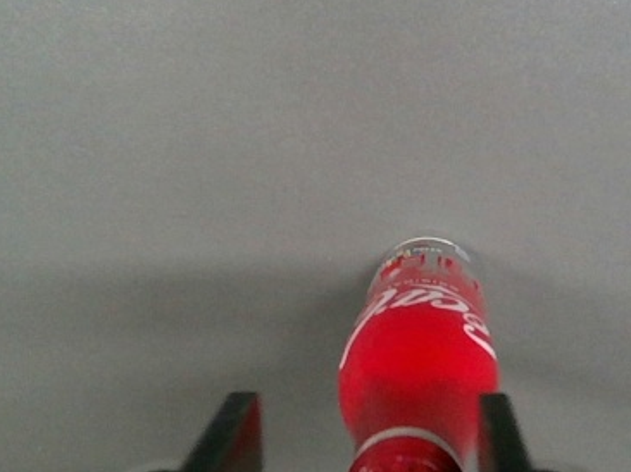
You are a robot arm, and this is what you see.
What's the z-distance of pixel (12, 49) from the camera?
33.2 centimetres
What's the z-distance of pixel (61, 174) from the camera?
34.0 centimetres
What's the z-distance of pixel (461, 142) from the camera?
30.0 centimetres
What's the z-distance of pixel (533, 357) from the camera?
31.4 centimetres
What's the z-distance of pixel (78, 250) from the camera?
34.6 centimetres
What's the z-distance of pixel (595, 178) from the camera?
29.2 centimetres
